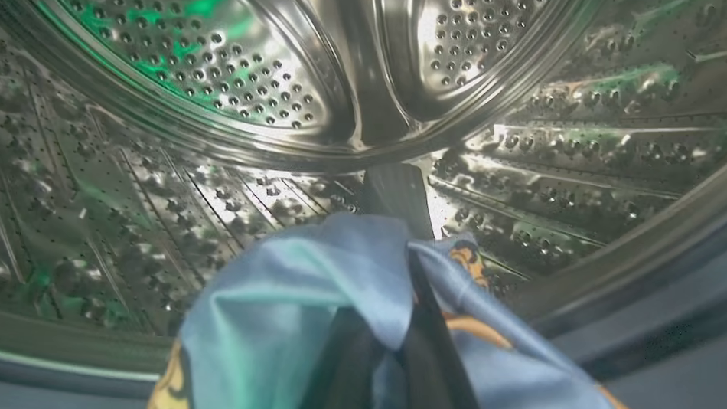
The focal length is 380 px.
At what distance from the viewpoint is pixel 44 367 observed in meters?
0.16

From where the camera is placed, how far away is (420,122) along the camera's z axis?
0.38m

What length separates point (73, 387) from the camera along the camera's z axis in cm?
15.6

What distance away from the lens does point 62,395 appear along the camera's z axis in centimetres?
15.1

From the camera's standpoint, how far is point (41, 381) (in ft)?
0.50

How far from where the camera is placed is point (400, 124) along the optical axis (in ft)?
1.22
